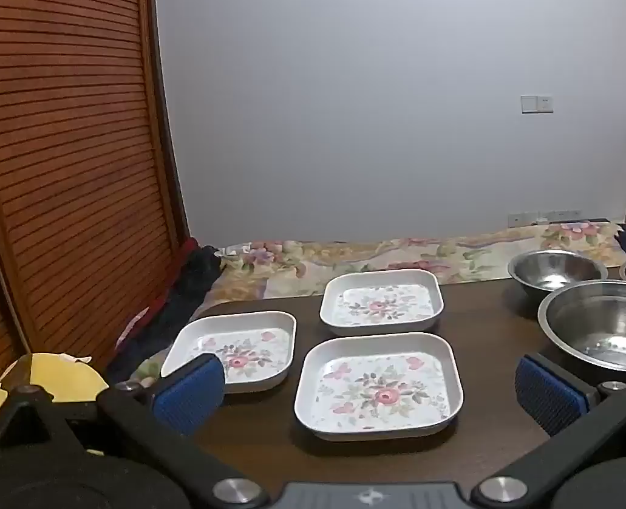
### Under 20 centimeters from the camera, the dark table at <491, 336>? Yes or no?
No.

